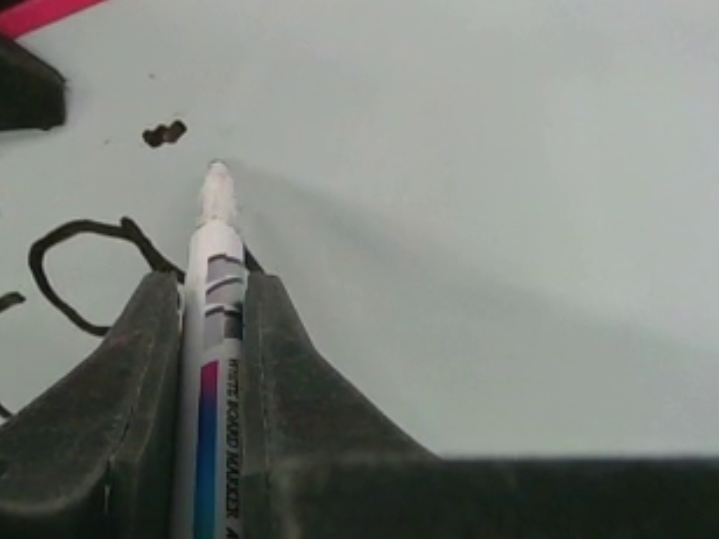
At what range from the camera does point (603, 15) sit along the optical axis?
7.30 inches

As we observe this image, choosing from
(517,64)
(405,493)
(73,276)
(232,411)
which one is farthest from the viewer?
(73,276)

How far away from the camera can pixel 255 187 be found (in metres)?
0.202

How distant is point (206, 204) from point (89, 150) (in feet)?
0.129

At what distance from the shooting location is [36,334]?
219 mm

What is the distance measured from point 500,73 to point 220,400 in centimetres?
10.5

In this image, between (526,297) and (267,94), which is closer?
(267,94)

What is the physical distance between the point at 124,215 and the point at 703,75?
0.416 feet

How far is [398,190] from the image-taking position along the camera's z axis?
20.4 cm

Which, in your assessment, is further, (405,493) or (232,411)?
(232,411)

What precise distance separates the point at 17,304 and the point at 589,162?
5.33 inches

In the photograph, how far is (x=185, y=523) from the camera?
100mm

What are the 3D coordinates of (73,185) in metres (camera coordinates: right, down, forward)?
(-0.064, -0.019, 0.198)

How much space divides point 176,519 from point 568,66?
5.08 inches

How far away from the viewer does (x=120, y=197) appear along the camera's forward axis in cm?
20.1

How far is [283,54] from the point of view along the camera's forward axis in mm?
186

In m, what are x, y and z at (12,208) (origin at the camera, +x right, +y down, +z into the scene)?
(-0.079, -0.013, 0.201)

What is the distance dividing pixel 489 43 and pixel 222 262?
0.249 ft

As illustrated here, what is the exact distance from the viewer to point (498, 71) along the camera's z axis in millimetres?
190

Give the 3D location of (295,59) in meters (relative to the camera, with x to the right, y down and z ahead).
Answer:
(-0.013, -0.043, 0.187)

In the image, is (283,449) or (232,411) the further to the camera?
(232,411)

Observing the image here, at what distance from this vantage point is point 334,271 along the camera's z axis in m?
0.214

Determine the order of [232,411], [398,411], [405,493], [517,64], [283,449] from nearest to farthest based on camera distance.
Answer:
[405,493] < [283,449] < [232,411] < [517,64] < [398,411]
